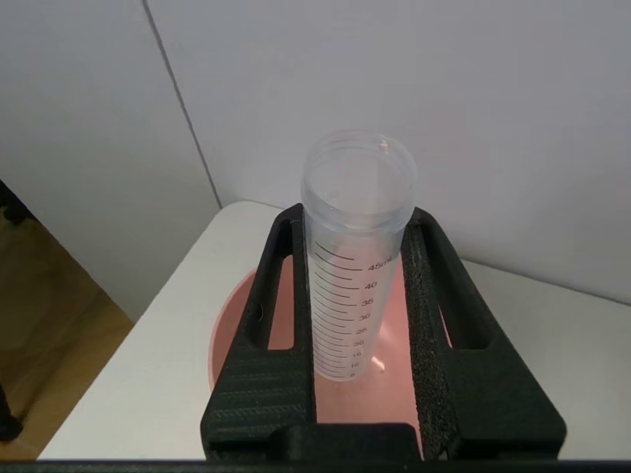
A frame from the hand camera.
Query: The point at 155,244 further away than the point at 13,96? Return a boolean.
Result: True
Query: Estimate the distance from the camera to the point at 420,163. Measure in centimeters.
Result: About 30.2 cm.
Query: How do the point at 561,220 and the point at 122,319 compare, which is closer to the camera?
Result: The point at 561,220.
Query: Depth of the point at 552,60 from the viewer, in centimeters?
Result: About 21.4 cm.
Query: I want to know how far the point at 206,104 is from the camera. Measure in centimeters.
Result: About 33.4 cm.
